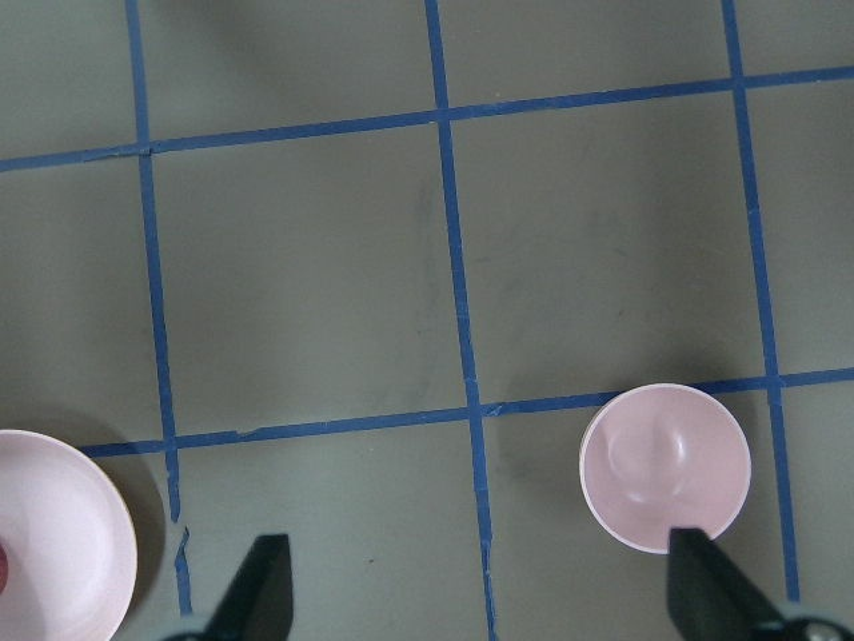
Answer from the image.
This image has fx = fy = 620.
- Report the distance the pale-pink plate at (665, 454) lies ahead of the fingertips along the gripper's heading.
A) 6.6 inches B) 3.5 inches C) 12.5 inches
- C)
- How far left or right of the fingertips is the pale-pink plate at (665, 454)?
A) right by 6.6 inches B) left by 6.6 inches
- A)
